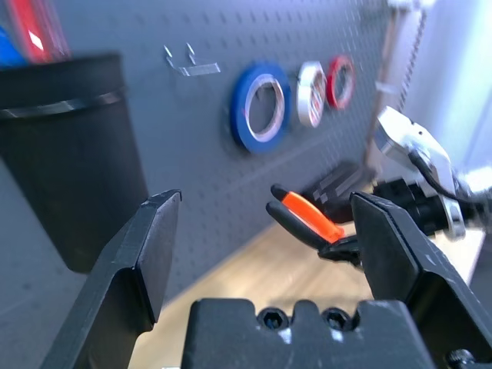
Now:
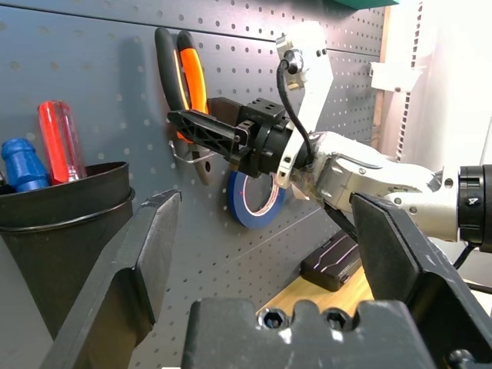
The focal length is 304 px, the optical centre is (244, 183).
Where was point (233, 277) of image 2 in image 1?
[235, 204]
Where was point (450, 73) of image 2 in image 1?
out of view
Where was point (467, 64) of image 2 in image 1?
out of view
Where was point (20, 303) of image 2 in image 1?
[16, 216]
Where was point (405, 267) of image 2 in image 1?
on the gripper
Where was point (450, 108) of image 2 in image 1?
[471, 32]
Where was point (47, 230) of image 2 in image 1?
[30, 118]
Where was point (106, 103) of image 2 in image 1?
out of view
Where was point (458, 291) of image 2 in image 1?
on the gripper
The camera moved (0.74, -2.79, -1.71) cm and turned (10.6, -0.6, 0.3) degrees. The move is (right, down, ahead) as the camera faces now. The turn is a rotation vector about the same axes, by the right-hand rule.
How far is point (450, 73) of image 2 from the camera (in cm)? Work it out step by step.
Same point in image 1: out of view, so can't triangulate
Depth ≈ 75.4 cm
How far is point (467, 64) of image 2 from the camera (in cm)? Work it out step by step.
Same point in image 1: out of view, so can't triangulate
Depth ≈ 73.2 cm
